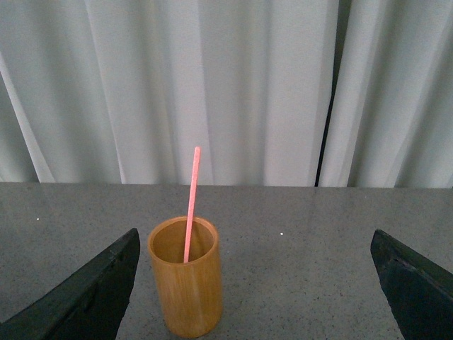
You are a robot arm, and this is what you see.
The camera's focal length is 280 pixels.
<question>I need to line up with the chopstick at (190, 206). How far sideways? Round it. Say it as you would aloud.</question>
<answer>five centimetres left</answer>
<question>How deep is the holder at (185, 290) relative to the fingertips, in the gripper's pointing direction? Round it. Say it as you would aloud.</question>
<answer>twelve centimetres</answer>
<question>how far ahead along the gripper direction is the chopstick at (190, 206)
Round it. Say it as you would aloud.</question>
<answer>twenty centimetres</answer>
